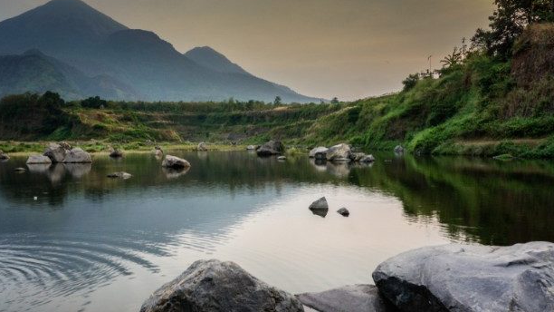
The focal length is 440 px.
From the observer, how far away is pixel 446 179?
37.0 meters

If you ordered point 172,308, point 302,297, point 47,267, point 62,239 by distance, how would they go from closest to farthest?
point 172,308
point 302,297
point 47,267
point 62,239

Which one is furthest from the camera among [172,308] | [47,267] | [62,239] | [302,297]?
[62,239]

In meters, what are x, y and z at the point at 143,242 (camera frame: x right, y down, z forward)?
(-5.03, 3.25, 16.28)

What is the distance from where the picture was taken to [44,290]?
1100 cm

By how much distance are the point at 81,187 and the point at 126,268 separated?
22439 millimetres

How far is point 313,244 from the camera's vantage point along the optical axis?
54.5 ft

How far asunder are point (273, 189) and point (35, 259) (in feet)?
69.5

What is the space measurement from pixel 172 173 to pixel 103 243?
29.5 meters

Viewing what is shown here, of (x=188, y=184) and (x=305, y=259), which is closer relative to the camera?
(x=305, y=259)

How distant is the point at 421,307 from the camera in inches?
363

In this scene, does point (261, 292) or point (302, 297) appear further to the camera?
point (302, 297)

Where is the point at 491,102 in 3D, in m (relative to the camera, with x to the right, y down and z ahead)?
(31.52, -7.92, 68.02)

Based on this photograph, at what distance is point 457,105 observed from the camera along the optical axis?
3233 inches

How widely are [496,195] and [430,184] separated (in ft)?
22.5

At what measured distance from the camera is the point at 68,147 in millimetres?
72648

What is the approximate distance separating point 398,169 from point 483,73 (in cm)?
3655

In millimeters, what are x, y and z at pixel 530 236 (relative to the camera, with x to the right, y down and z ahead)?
(9232, 2932, 16920)

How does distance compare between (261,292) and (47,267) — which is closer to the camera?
(261,292)

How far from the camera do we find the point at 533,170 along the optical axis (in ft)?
132

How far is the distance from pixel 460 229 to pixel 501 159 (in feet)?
137

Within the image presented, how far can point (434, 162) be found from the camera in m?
55.4

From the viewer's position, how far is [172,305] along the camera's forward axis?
786 cm
